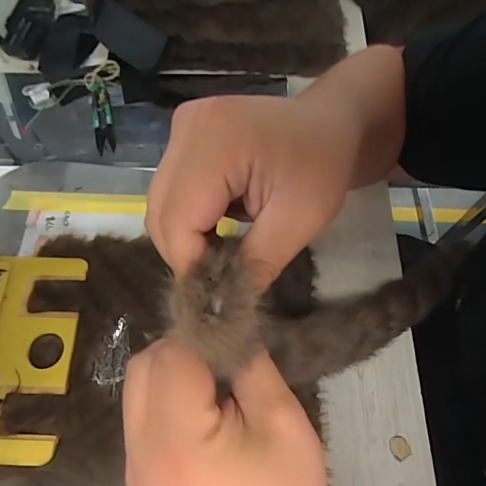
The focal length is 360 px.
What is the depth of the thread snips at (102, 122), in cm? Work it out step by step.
Edge pixels: (94, 81), (103, 153)
True span ≈ 8.8 cm
Span in the image = √((103 − 94)² + (153 − 81)²) = 73 px
Depth = focal length × true span / span in the image = 360 × 8.8 / 73 = 43.4 cm
